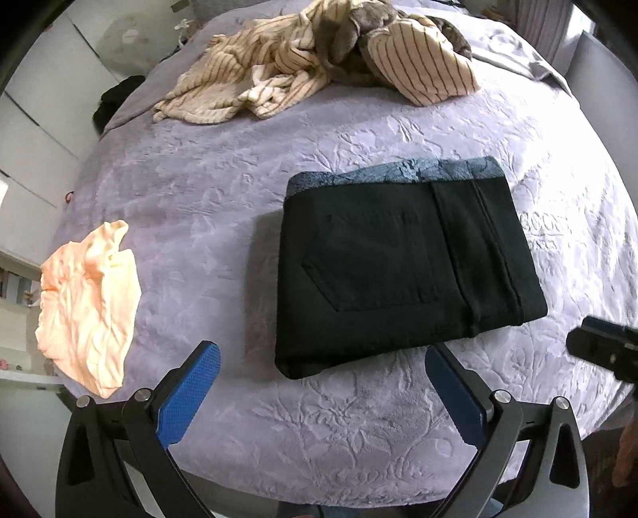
Input: How much farther from the camera is the lilac bedspread at 223,191 than the black pants at 403,262?
Output: 12.0 centimeters
Input: Which sits in front relative to the camera, the surface at 388,282 or the surface at 216,161?
Output: the surface at 388,282
Input: Which object, the surface at 118,231 or the surface at 336,191, has more distance to the camera?
Output: the surface at 118,231
Input: Taking depth into account, what's the distance between the lilac bedspread at 223,191 and the black pants at 403,262?
Output: 27.8 centimeters
